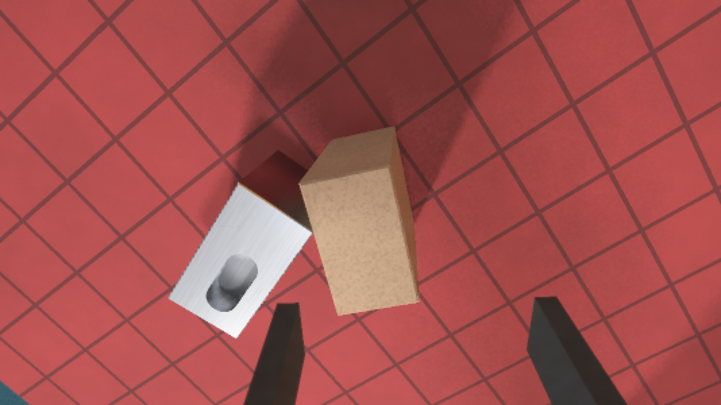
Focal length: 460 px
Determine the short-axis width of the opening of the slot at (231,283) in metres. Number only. 0.014
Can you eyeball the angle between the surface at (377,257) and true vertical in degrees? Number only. 90
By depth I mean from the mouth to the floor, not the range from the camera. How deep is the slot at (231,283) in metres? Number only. 0.014
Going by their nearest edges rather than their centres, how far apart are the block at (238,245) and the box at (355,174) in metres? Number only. 0.005
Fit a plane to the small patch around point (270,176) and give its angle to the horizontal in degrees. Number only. 90
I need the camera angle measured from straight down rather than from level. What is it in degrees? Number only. 19
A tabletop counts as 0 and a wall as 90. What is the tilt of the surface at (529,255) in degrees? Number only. 0
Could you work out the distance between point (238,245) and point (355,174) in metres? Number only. 0.065
